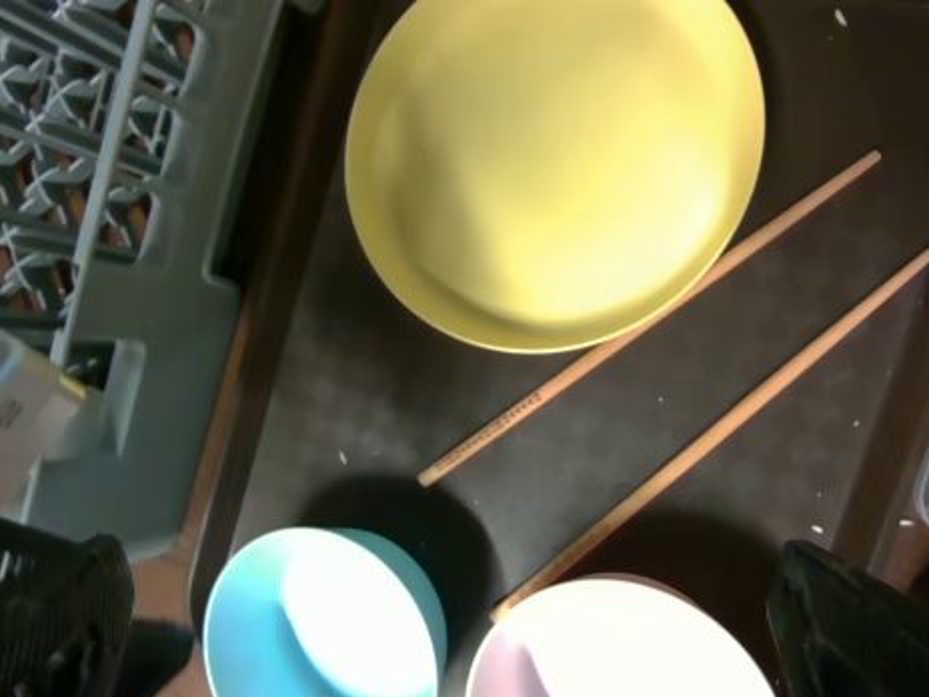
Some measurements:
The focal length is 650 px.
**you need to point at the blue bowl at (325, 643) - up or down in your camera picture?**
down

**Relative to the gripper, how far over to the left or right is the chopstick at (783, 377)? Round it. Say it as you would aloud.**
five inches to the right

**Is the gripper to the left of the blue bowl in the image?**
no

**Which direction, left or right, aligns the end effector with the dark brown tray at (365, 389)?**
left

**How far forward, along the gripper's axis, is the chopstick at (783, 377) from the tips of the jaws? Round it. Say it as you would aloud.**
seven inches

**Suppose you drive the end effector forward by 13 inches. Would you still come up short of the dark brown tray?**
no

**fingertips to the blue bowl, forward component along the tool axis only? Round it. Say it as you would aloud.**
seven inches

